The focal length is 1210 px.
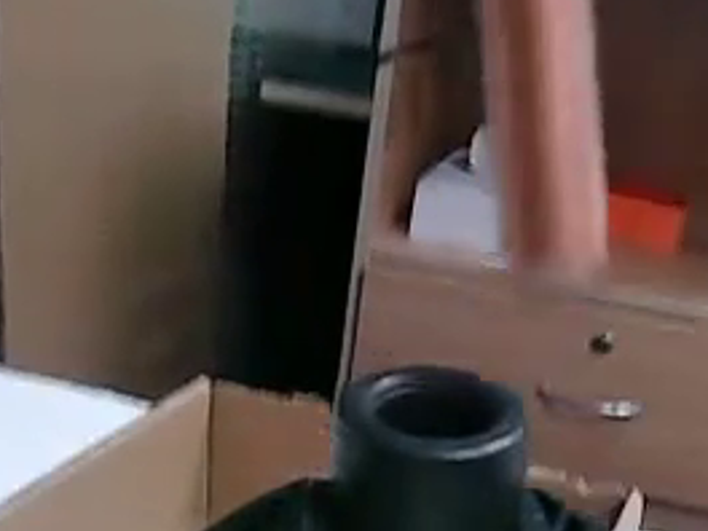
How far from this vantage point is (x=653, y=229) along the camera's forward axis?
138.9cm

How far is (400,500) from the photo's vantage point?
0.121 metres

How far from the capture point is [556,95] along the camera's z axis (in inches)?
4.37

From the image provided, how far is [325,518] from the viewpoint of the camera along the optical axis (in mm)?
126

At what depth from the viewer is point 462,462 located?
0.393 ft

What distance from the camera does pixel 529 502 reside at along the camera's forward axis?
0.421ft

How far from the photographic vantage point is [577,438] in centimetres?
125.9

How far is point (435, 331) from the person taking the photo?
128.1 cm

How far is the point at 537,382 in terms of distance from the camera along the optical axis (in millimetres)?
1258
